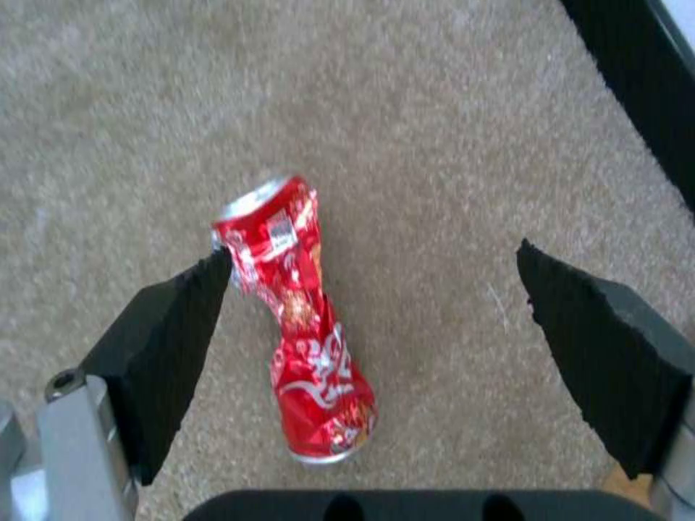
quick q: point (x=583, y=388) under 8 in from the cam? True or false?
true

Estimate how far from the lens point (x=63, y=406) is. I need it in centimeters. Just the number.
6.5

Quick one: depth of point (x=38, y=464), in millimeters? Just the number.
66

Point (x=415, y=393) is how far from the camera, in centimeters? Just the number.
24.3

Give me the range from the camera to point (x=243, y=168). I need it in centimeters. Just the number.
24.7

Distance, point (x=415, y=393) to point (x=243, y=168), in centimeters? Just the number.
16.7

